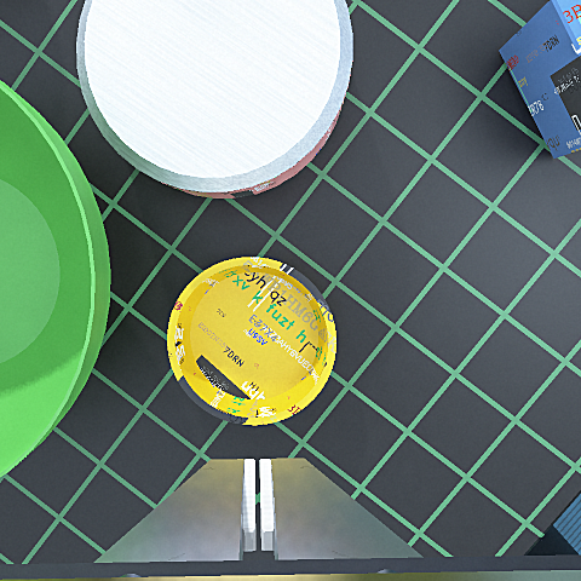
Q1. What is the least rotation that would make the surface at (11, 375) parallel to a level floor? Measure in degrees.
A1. 36

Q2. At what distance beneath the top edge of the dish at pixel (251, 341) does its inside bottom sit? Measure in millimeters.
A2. 12

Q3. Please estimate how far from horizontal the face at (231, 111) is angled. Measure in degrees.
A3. 0

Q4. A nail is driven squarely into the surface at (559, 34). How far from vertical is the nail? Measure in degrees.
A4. 90

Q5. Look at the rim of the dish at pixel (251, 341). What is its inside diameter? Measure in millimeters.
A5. 52

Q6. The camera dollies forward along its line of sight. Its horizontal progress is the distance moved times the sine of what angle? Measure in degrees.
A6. 4

